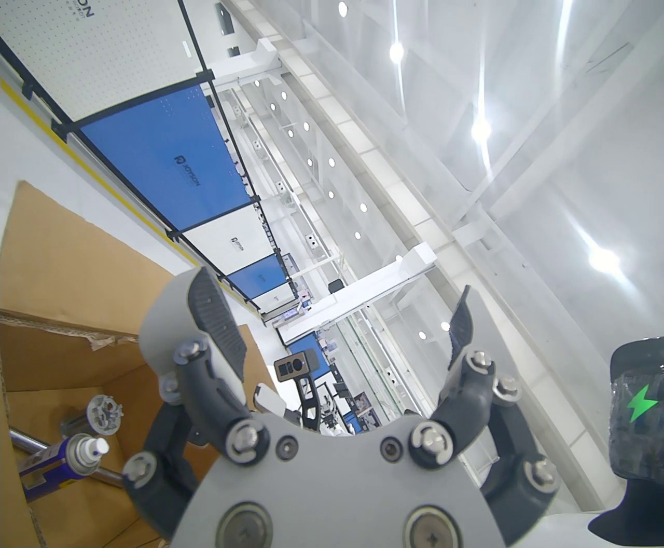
Input: Guess how far the can at pixel (78, 453) is from the lens.
Output: 22 cm.
Input: Give the depth of the disc at pixel (105, 412) relative to the camera.
Output: 32 cm.
Input: How far apart, point to point, are the disc at pixel (105, 412) and the can at pixel (78, 453)?
Output: 12 cm.
